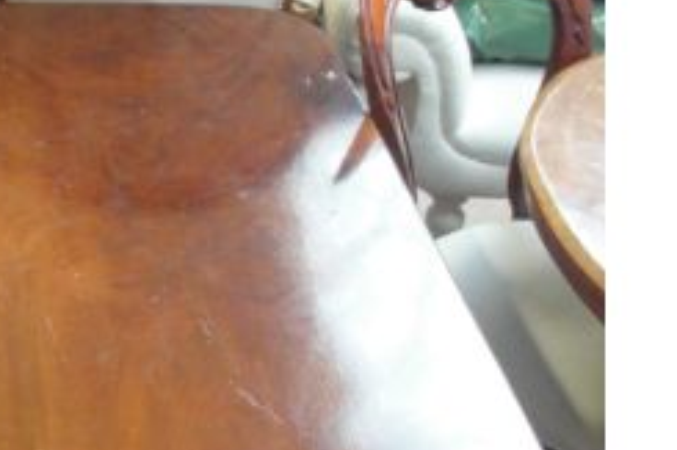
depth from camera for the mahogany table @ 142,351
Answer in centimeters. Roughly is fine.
197 cm, roughly.
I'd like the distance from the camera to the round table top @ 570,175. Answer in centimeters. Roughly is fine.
Around 230 cm.
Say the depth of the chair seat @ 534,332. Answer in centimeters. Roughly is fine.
I'd say 258 cm.
